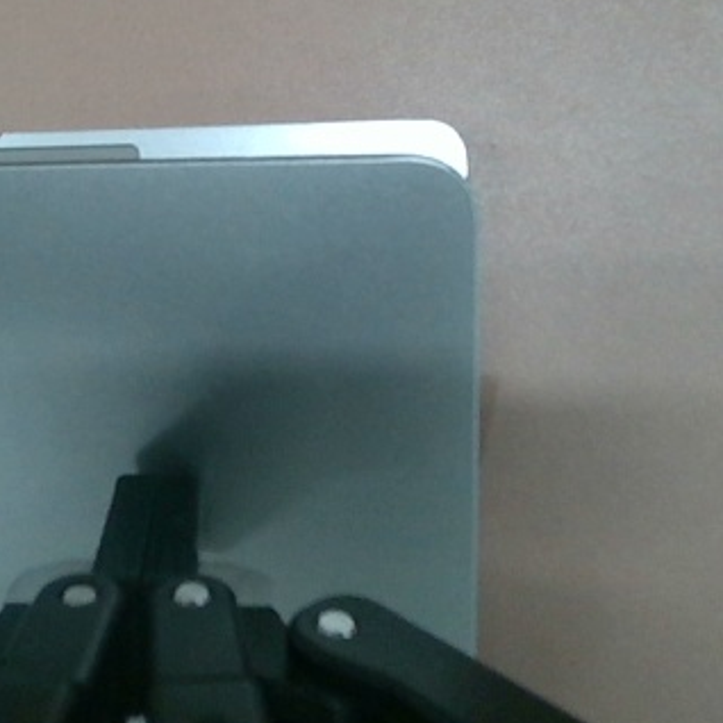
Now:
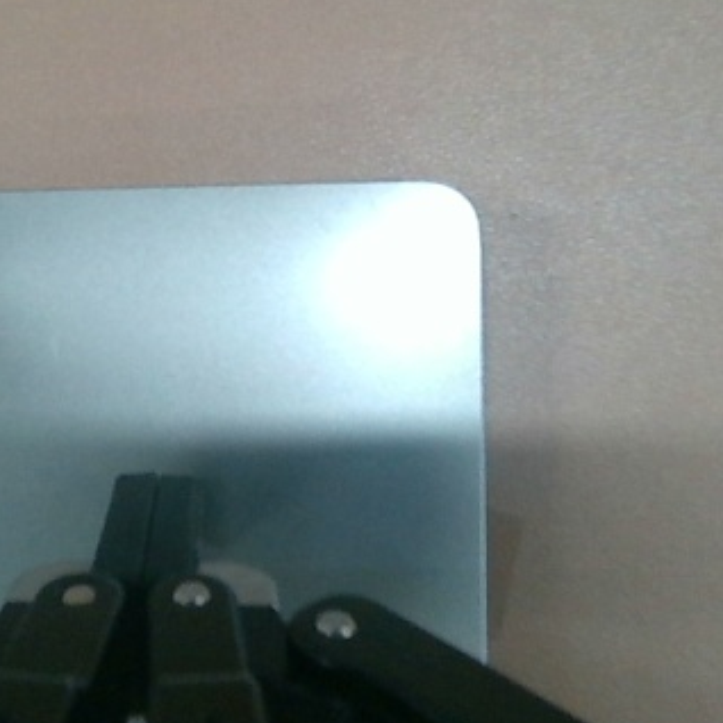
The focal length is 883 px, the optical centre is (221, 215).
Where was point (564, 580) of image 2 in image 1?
[529, 422]
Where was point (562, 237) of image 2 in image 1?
[531, 162]
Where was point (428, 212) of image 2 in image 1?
[427, 143]
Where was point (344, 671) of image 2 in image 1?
on the gripper
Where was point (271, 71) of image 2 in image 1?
[299, 31]
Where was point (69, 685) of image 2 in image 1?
on the gripper
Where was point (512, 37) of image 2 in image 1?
[493, 3]
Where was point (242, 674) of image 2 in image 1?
on the gripper
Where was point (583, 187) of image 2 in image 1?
[547, 123]
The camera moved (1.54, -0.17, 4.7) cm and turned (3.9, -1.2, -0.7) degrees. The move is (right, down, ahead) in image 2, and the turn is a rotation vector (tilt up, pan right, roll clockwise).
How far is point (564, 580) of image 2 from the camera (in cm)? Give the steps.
Match in image 1: (529, 422)
Lens distortion: small
With the camera's turn undone = (529, 422) rotated by (-3.9, 1.2, 0.7) degrees = (553, 492)
Shift in y = 492 - 580 = -88 px
Pixels from centre = 492 - 215 = 277 px
Depth = (focal length * move down - pixels from centre * move ahead) / shift = (883 * (-0.17) - 277 * 4.7) / (-88) = (-150.11 - 1301.9) / (-88) = -1452.01 / (-88) = 16.5 cm
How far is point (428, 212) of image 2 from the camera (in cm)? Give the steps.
Match in image 1: (427, 143)
Lens distortion: small
With the camera's turn undone = (427, 143) rotated by (-3.9, 1.2, 0.7) degrees = (446, 206)
Shift in x = 446 - 428 = 18 px
Pixels from centre = 446 - 221 = 225 px
Depth = (focal length * move right - pixels from centre * move ahead) / shift = (883 * 1.54 - 225 * 4.7) / 18 = (1359.82 - 1057.5) / 18 = 302.32 / 18 = 16.8 cm
